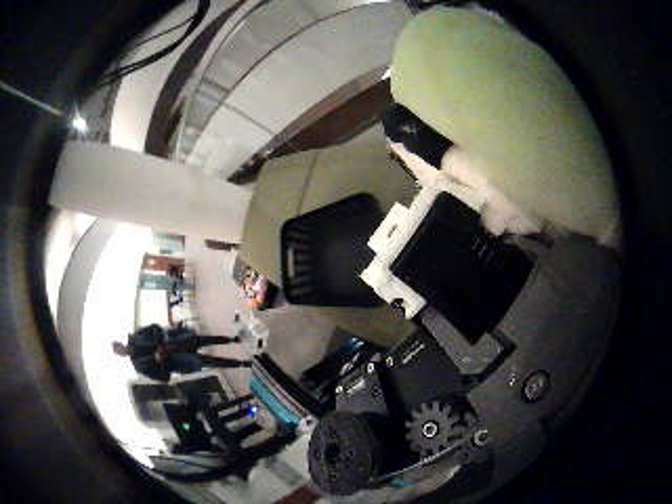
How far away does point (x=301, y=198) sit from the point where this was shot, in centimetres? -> Roughly 75.0 centimetres.
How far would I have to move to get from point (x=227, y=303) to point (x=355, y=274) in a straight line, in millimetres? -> About 2859 millimetres, straight-line.
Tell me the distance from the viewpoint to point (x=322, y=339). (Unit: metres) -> I'd estimate 1.109 metres.
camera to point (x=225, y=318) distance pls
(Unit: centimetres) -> It's about 243.0 centimetres away.
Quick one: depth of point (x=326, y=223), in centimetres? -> Somewhere near 60.7 centimetres.
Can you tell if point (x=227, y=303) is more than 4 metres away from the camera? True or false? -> False.
